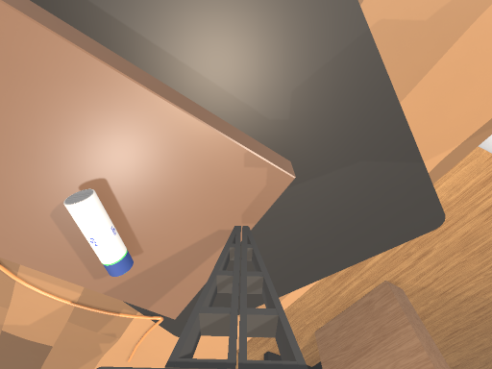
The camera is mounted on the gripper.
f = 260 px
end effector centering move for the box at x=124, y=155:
left 7.2 cm, up 5.3 cm
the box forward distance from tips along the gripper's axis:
0.6 cm
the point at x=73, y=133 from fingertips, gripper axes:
left 9.8 cm, up 6.7 cm, forward 0.6 cm
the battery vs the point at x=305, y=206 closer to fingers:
the point at x=305, y=206
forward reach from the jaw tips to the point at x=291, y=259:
3.5 cm
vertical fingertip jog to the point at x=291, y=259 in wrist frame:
down 6.2 cm
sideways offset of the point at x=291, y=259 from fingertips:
right 4.5 cm
